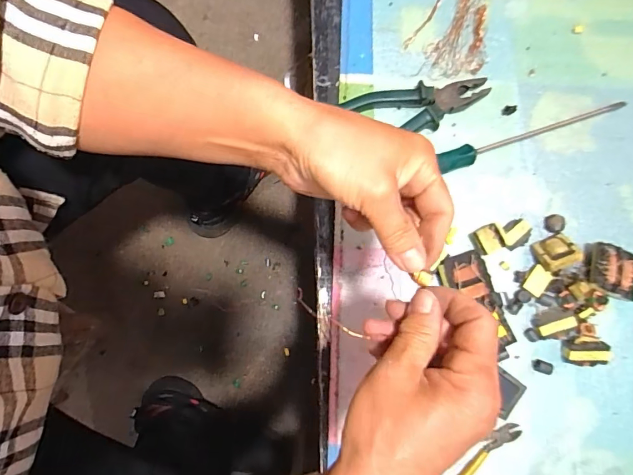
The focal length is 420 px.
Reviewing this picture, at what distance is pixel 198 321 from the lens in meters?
0.732

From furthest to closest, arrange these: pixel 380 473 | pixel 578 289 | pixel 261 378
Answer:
pixel 261 378
pixel 578 289
pixel 380 473

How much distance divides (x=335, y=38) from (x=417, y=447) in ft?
1.547

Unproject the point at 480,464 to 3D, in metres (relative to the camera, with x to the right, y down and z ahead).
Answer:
(0.162, 0.224, 0.416)

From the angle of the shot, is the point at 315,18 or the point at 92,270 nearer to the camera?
the point at 315,18

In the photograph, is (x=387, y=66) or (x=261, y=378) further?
(x=261, y=378)

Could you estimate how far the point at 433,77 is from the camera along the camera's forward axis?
19.39 inches

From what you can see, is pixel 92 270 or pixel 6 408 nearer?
pixel 6 408

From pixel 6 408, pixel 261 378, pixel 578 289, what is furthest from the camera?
pixel 261 378

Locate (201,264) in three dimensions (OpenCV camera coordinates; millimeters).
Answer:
(-204, 48, 747)

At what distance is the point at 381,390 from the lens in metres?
0.218

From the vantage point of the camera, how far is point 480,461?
1.366 ft

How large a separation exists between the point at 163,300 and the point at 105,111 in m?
0.538

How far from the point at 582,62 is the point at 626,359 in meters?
0.344

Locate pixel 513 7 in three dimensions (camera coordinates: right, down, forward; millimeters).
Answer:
(241, -282, 516)

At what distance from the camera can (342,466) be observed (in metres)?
0.212

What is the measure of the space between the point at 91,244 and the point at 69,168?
1.431 ft

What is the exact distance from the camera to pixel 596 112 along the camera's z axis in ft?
1.614

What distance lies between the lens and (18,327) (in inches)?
9.96

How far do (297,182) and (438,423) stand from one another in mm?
156

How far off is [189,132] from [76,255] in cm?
58.7

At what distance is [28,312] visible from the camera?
0.853 feet

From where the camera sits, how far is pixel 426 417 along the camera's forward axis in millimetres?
205
